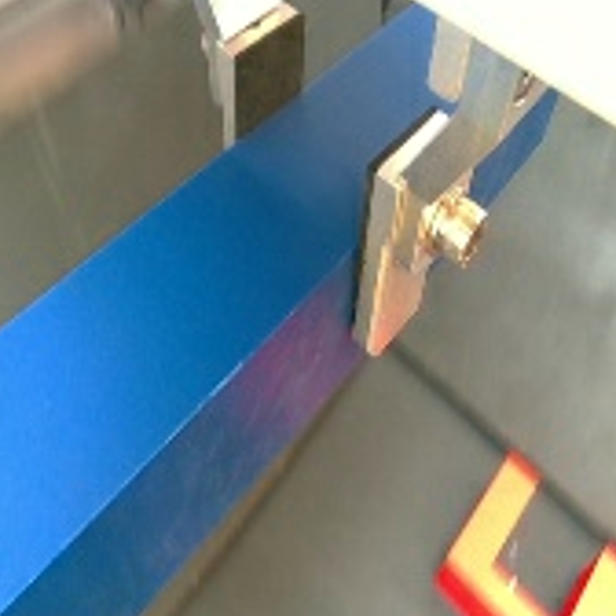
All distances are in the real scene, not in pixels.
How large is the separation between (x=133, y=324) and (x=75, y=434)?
0.023m

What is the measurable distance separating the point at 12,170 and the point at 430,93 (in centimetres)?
19.3

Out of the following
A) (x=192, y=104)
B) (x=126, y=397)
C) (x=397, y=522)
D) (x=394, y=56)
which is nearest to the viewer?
(x=126, y=397)

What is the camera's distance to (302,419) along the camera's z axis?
160 millimetres

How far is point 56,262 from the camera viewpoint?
0.274 metres

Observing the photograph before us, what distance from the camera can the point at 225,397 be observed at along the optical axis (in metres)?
0.119

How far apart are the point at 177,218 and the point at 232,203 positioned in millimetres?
14

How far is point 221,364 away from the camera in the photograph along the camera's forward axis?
11.8 centimetres

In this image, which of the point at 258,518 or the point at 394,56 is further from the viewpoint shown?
the point at 258,518

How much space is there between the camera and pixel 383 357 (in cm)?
41.3

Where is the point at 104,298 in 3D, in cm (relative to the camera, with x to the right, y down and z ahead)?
(-4.5, -0.1, 12.5)

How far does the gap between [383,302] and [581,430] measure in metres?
0.269

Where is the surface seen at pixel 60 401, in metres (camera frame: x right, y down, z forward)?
(-0.049, 0.014, 0.110)

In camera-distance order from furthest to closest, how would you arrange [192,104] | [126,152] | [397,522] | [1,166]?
[397,522] → [192,104] → [126,152] → [1,166]

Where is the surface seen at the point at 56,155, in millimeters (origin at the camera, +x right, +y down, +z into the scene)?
(-121, -55, 276)

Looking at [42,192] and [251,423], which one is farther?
[42,192]

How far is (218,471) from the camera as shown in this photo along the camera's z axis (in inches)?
5.15

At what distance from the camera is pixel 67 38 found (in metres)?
0.577

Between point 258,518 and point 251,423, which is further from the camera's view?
point 258,518

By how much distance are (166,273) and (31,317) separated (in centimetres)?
3.0

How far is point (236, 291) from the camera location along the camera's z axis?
0.422ft

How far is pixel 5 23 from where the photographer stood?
1.923ft
